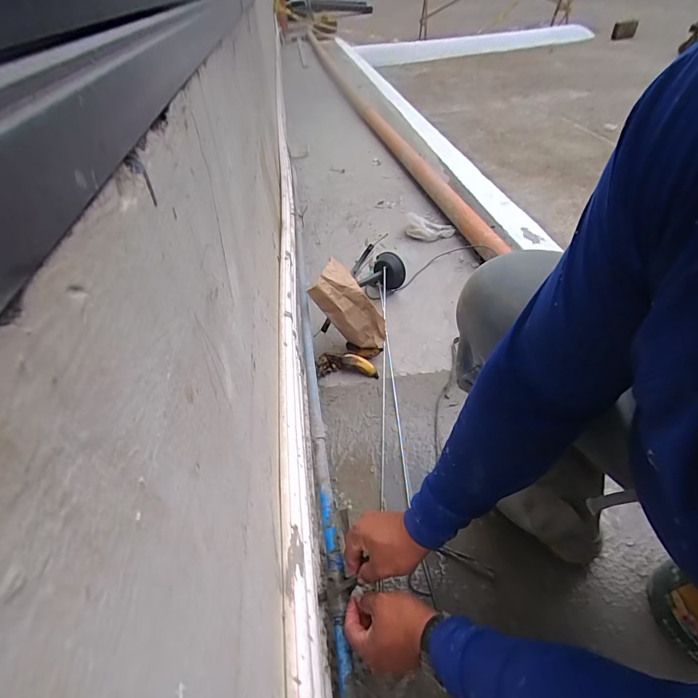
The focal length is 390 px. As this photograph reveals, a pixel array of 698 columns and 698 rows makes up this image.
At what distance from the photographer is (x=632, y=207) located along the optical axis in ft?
0.74

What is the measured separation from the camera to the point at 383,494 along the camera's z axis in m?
0.78

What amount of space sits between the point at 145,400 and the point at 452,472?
0.39 metres

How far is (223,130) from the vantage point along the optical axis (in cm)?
37.8

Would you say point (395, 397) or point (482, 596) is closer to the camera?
point (482, 596)

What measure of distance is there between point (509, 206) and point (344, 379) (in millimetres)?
1270

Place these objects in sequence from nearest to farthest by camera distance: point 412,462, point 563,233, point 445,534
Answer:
point 445,534
point 412,462
point 563,233

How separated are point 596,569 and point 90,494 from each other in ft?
2.67

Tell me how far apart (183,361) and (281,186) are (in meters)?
1.31

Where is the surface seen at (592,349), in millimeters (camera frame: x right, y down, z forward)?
(186, 1, 296)

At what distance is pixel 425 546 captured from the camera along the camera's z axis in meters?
0.49

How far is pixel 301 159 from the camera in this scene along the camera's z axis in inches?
84.65

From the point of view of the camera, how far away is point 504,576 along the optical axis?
65.9 centimetres

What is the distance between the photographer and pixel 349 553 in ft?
1.75

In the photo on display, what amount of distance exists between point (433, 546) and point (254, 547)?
0.831 ft

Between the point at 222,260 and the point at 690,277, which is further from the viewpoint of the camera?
the point at 222,260

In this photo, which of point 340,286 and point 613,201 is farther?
point 340,286

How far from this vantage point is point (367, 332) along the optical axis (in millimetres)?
1000

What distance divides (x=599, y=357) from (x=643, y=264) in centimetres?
8.5

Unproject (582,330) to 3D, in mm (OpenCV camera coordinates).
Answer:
(179, -14, 297)

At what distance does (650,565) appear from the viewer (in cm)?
66.2

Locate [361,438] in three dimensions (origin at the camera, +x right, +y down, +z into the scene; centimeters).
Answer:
(2.9, 20.3, 87.5)

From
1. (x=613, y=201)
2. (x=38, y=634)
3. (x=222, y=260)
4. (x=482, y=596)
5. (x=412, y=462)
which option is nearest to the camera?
(x=38, y=634)
